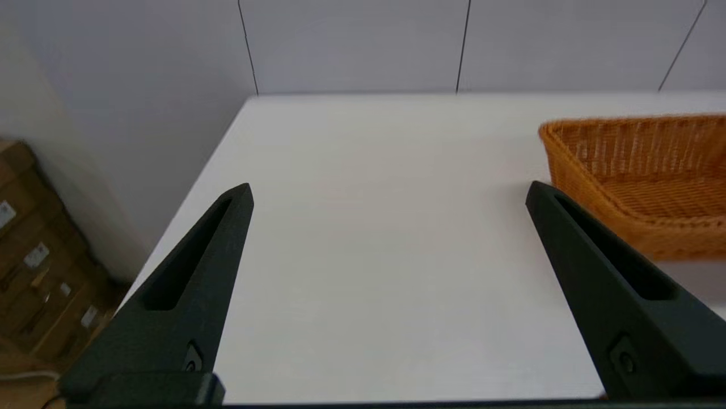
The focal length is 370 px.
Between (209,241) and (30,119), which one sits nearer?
(209,241)

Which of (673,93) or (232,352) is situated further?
(673,93)

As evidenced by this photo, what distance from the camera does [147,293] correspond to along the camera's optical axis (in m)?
0.076

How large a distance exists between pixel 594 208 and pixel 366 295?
23.3cm

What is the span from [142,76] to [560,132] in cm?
74.9

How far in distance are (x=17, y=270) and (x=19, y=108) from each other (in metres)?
0.381

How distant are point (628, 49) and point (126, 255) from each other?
1.336m

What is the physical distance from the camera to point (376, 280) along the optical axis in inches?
14.70

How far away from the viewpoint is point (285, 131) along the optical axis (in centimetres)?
60.8

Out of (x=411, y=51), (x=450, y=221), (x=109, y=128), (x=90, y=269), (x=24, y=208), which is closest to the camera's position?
(x=450, y=221)

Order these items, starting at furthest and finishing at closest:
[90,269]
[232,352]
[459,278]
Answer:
[90,269] → [459,278] → [232,352]

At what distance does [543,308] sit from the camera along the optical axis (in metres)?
0.348

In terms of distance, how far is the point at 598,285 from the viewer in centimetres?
8.6

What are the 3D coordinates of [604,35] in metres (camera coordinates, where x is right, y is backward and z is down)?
(0.437, -0.669, -0.321)

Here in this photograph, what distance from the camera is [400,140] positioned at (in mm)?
586

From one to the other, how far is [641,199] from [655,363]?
48.1 cm

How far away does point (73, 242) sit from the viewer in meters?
1.015

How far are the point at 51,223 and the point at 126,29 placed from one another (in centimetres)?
60.5

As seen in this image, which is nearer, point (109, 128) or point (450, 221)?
point (450, 221)

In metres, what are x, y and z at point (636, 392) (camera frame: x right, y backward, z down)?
(0.055, -0.074, 0.037)

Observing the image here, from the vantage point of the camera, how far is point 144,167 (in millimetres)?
855

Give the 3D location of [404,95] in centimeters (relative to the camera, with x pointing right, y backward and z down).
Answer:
(7.0, -72.3, -22.6)

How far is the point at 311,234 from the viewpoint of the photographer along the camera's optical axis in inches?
16.70
